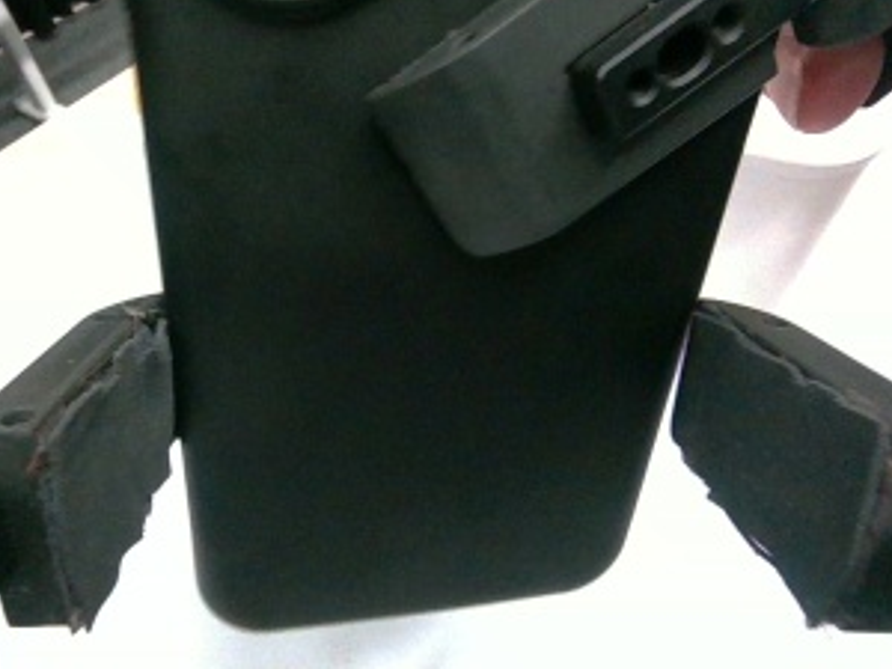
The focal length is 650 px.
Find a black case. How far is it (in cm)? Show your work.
Pixel: (423, 385)
Opposite edges: (168, 296), (714, 229)
Apparent span = √((714 − 168)² + (296 − 229)²) = 550 px
Actual span ≈ 7.1 cm
Depth = focal length × actual span ÷ apparent span = 650 × 7.1 ÷ 550 = 8.4 cm
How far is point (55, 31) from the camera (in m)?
2.05
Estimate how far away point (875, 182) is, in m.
0.30
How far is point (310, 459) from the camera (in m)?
0.09
